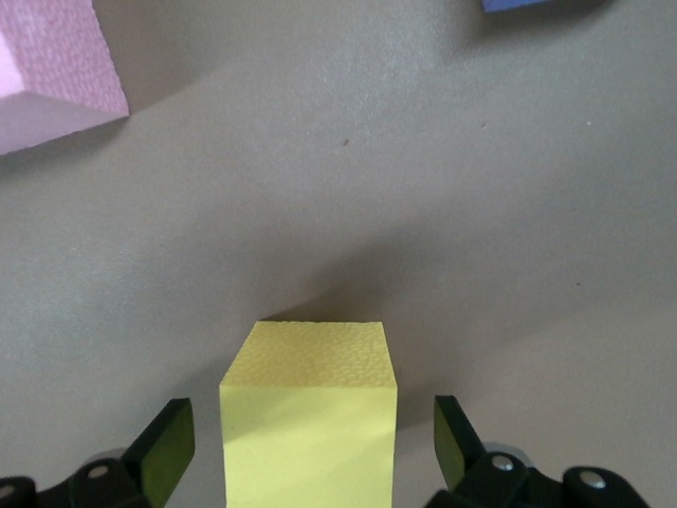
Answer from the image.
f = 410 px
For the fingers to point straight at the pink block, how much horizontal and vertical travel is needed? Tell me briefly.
Shift it 3.3 inches to the left and 4.8 inches up.
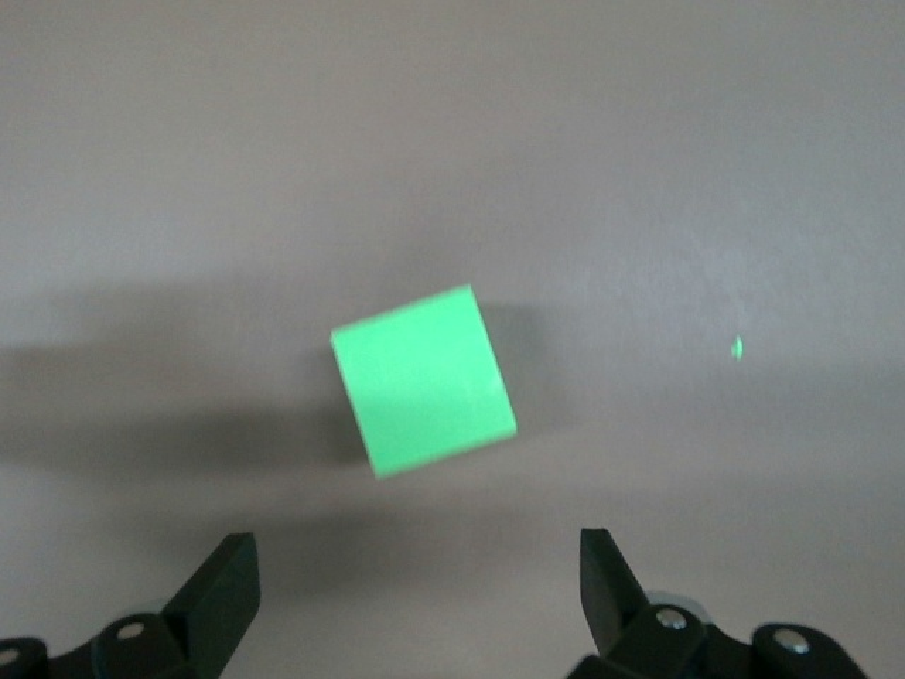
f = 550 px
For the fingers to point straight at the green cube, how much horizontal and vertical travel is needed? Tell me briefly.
Shift it 0.1 inches to the left and 1.7 inches up.
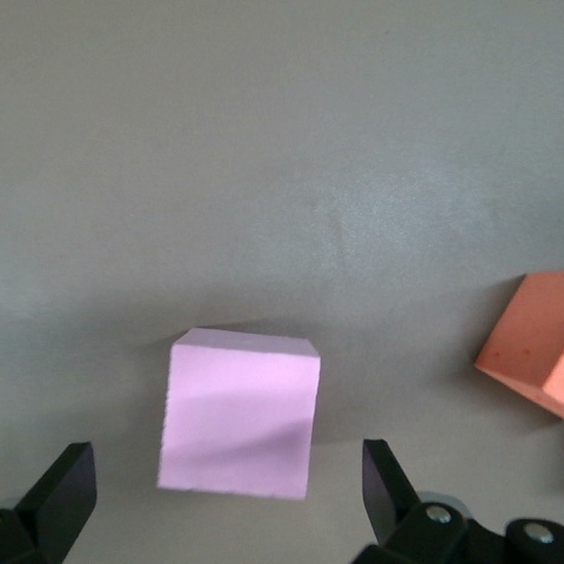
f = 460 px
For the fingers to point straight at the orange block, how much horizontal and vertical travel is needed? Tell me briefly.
Shift it 5.6 inches to the right and 1.1 inches up.
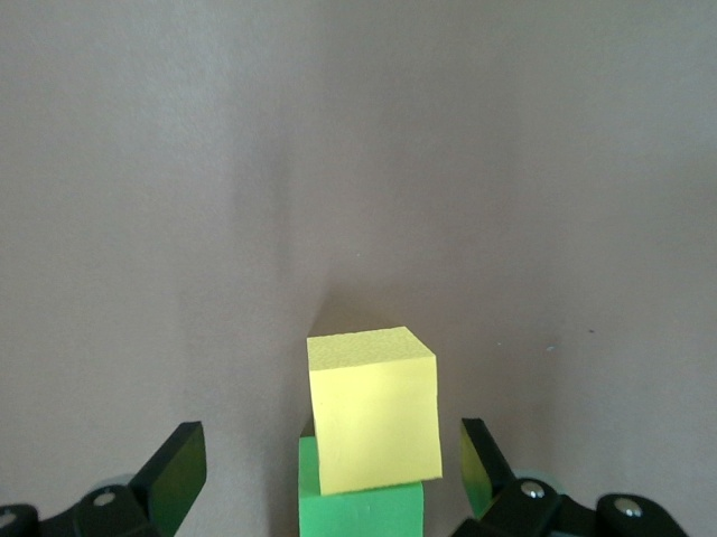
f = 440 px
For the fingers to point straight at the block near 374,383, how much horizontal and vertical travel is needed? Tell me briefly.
Shift it 0.7 inches to the right and 0.3 inches up.
